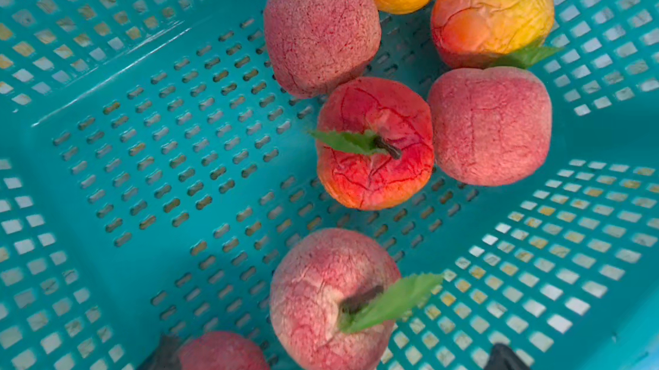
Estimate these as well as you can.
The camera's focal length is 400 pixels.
the red leafed peach seen at [372, 179] L/R of the jaws:
right
forward TCP travel left to the teal basket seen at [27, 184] (centimeters):
11.6
required lateral move for the teal basket:
left
